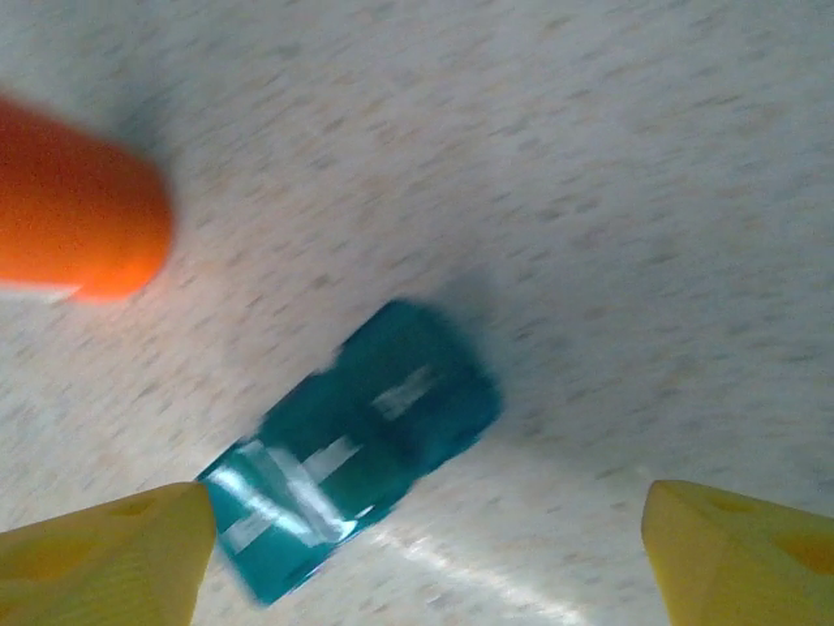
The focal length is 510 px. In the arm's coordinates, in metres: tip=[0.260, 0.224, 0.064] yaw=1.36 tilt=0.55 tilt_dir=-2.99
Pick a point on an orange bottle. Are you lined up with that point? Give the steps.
Orange bottle: at (73, 209)
Going straight down, the gripper lands at: (456, 461)
Error right in the image: about -0.096 m
Error up in the image: about 0.065 m
Image right, in the arm's axes = (cos(yaw), sin(yaw)) = (cos(1.36), sin(1.36)) = (0.209, 0.978)
Image up, in the arm's axes = (-sin(yaw), cos(yaw)) = (-0.978, 0.209)
Move = error right * image right + error up * image up = -0.096 * (0.209, 0.978) + 0.065 * (-0.978, 0.209) = (-0.084, -0.080) m
Target = tip + move = (0.260, 0.224) + (-0.084, -0.080) = (0.176, 0.144) m
Length of the move = sqrt((-0.084)^2 + (-0.080)^2) = 0.116 m
Lined up (within 0.02 m)? 0.116 >= 0.02, so no
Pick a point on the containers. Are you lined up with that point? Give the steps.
Containers: at (353, 445)
Going straight down, the gripper lands at: (456, 461)
Error right in the image: about -0.025 m
Error up in the image: about 0.005 m
Image right, in the arm's axes = (cos(yaw), sin(yaw)) = (cos(1.36), sin(1.36)) = (0.209, 0.978)
Image up, in the arm's axes = (-sin(yaw), cos(yaw)) = (-0.978, 0.209)
Move = error right * image right + error up * image up = -0.025 * (0.209, 0.978) + 0.005 * (-0.978, 0.209) = (-0.010, -0.023) m
Target = tip + move = (0.260, 0.224) + (-0.010, -0.023) = (0.250, 0.201) m
Length of the move = sqrt((-0.010)^2 + (-0.023)^2) = 0.025 m
Lined up (within 0.02 m)? 0.025 >= 0.02, so no
